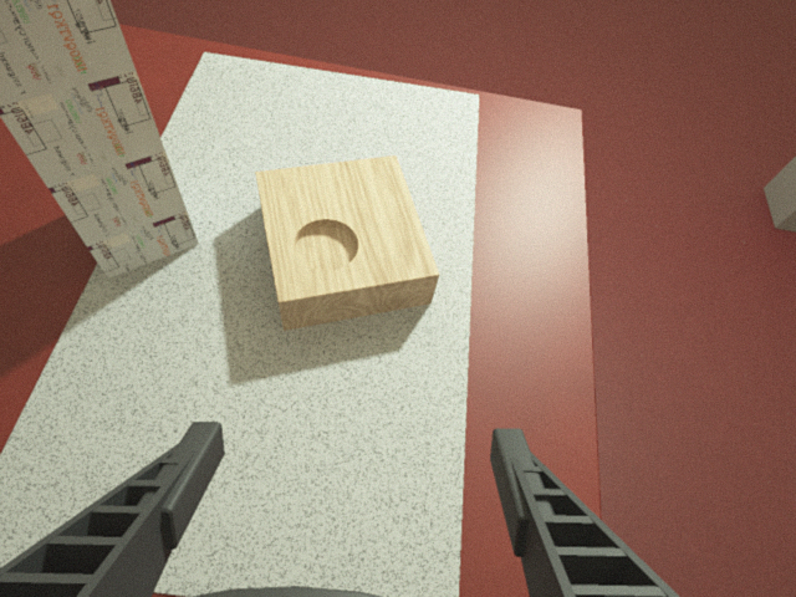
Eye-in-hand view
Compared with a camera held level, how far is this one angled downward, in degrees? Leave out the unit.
58

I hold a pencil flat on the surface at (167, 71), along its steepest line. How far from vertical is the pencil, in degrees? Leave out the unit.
90

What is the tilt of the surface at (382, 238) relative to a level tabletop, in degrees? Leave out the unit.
0

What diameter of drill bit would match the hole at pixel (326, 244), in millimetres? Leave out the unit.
51

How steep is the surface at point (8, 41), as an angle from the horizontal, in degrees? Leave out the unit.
90

